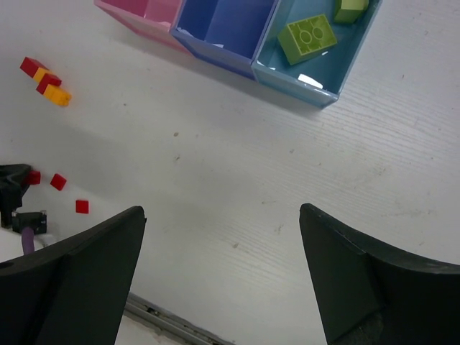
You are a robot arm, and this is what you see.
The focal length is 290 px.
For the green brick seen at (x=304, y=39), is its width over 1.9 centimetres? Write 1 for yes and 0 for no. 1
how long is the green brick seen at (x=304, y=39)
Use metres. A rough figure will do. roughly 0.05 metres
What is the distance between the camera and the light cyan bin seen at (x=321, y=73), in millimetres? roughly 286 millimetres
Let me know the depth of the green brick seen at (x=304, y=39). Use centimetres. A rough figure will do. roughly 27 centimetres
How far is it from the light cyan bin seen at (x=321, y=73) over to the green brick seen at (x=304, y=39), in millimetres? roughly 39 millimetres
